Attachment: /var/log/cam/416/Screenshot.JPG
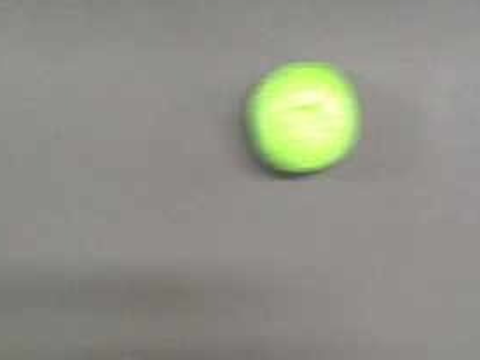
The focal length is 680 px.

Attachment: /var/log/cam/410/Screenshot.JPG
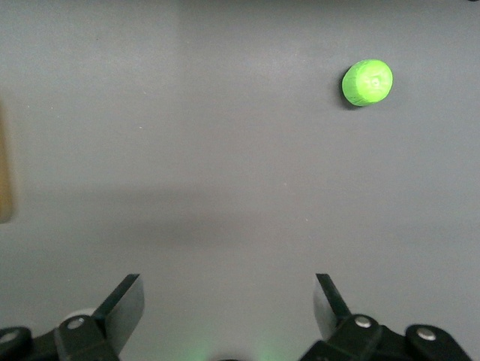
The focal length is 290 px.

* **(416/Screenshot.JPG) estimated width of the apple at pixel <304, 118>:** 2.9 inches
